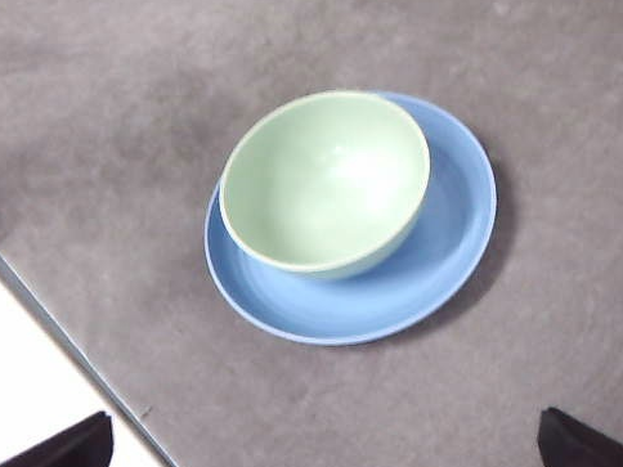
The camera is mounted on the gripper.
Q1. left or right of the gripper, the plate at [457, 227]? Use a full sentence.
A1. The lateral correction needed for the plate at [457, 227] is to the right.

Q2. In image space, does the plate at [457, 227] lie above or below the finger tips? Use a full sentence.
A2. The plate at [457, 227] appears above the finger tips in the image.

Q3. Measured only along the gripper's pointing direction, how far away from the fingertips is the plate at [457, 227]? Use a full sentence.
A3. Counting only the direction the gripper points, the plate at [457, 227] is ahead of the jaw tips by 26.6 cm.

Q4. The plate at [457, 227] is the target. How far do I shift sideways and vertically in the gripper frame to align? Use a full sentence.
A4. Aligning the claw with the plate at [457, 227] in gripper coordinates takes 8.6 cm to the right and 2.8 cm down.

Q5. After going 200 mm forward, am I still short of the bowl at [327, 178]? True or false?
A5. true

